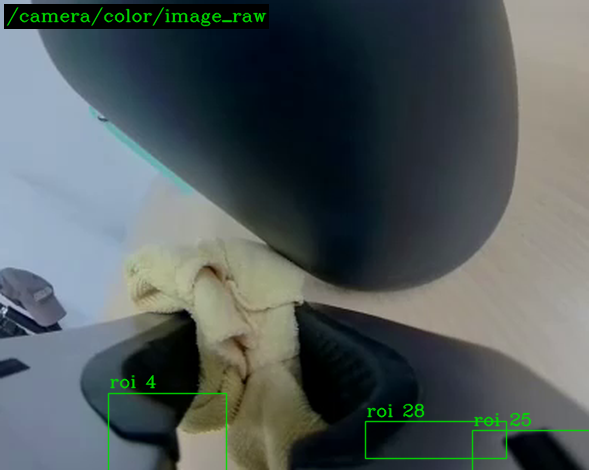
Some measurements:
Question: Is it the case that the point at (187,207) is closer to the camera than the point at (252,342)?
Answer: no

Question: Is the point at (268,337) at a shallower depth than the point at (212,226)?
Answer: yes

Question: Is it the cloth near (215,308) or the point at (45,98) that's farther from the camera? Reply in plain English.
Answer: Between the cloth near (215,308) and the point at (45,98), the one lying at greater depth is the point at (45,98).

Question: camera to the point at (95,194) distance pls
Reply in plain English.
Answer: The point at (95,194) appears at a camera distance of 81.4 cm.

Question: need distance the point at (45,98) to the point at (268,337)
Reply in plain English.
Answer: The vector from the point at (45,98) to the point at (268,337) has a length of 123.8 cm.

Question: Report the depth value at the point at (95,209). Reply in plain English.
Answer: In this image, the depth of the point at (95,209) is roughly 85.6 cm.

